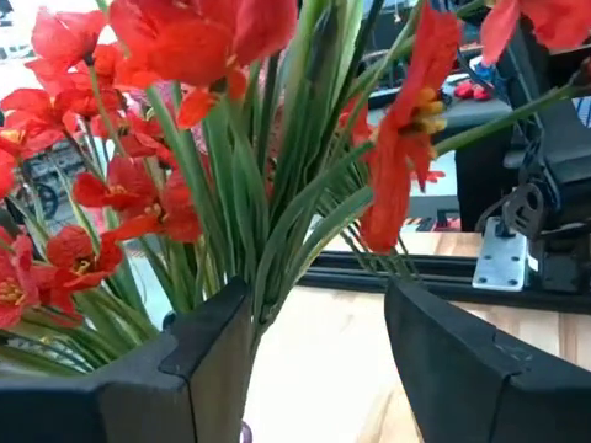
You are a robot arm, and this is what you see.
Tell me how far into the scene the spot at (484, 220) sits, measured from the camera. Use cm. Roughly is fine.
Around 58 centimetres.
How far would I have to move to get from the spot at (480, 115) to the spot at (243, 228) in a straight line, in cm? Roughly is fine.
73 centimetres
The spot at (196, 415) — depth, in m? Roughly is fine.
That's 0.06 metres.
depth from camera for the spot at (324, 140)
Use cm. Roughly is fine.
11 centimetres.
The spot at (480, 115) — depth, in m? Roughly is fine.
Approximately 0.72 metres.
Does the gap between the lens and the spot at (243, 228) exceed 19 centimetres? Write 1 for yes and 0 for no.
0
